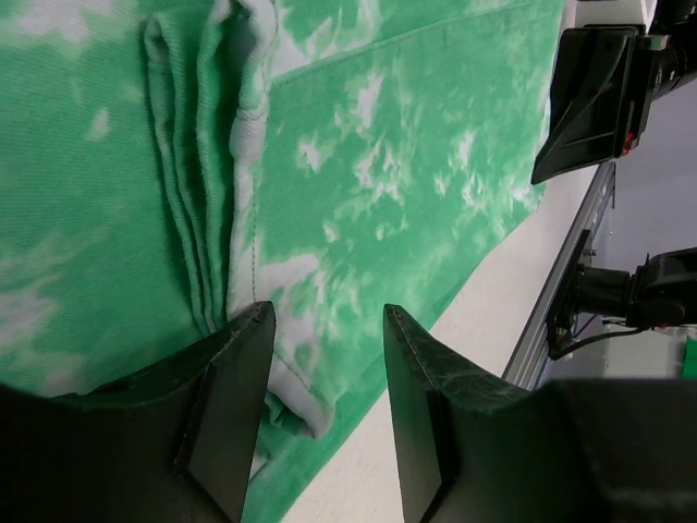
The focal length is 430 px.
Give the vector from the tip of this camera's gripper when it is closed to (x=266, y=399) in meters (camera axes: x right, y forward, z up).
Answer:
(-0.023, 0.008, -0.033)

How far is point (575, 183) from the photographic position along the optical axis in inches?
22.18

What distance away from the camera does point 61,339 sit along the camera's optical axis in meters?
0.103

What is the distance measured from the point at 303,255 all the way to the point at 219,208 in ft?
0.161

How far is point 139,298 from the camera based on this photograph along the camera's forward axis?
117 mm

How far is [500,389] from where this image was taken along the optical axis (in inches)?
2.96

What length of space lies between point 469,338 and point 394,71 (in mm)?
227

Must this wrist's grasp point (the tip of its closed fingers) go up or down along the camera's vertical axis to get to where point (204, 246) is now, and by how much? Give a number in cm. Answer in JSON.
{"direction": "up", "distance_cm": 2.2}

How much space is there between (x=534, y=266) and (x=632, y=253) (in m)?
0.513

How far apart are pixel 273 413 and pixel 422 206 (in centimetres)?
12.9

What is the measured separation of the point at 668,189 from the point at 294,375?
0.816m

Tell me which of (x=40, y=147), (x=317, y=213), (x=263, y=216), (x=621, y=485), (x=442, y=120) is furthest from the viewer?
(x=442, y=120)

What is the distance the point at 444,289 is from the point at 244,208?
17.3 centimetres

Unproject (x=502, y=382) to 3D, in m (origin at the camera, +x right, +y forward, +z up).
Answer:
(0.030, 0.081, -0.023)

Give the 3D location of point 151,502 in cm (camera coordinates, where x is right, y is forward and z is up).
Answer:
(-3.1, 6.7, -3.8)

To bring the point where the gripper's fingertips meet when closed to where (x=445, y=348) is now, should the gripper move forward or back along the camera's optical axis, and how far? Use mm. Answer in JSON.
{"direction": "back", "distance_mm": 47}

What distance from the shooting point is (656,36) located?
31.9cm

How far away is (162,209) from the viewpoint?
11.4 cm

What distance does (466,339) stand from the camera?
335 mm

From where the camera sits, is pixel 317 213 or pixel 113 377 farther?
pixel 317 213

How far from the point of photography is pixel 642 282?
0.528 metres

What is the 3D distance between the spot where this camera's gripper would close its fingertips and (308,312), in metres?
0.022

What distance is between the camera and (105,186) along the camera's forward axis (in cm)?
9.9

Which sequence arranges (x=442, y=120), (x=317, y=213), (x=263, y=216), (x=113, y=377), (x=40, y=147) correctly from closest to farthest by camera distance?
(x=40, y=147), (x=113, y=377), (x=263, y=216), (x=317, y=213), (x=442, y=120)

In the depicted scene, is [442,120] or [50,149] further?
[442,120]

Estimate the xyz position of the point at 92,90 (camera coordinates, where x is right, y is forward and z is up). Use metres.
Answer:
(-0.054, 0.090, 0.037)

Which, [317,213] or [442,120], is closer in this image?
[317,213]
